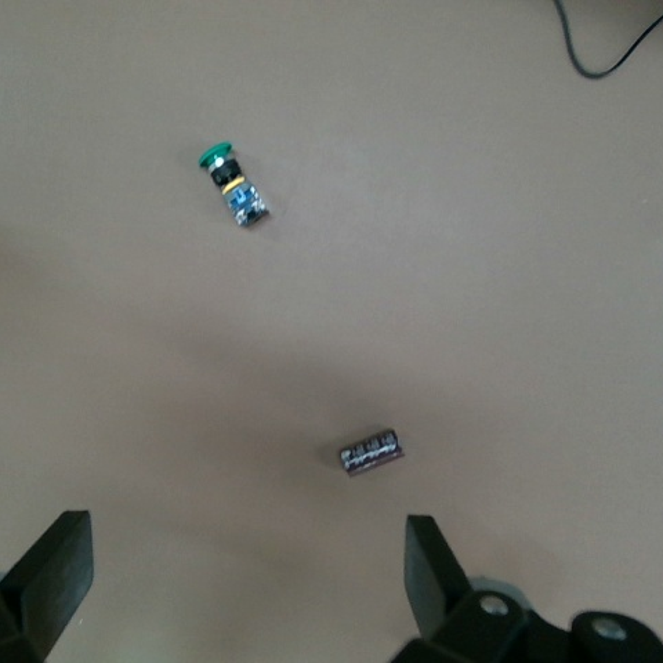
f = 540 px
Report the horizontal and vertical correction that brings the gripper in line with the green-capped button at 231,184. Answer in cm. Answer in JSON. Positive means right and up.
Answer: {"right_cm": -4.2, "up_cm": 16.2}
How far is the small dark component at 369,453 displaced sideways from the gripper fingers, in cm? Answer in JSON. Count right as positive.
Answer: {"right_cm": 9.6}
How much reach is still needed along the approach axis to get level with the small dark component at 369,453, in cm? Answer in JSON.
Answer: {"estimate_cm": 37.3}
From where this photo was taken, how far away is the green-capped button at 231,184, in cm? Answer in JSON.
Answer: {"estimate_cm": 51.6}
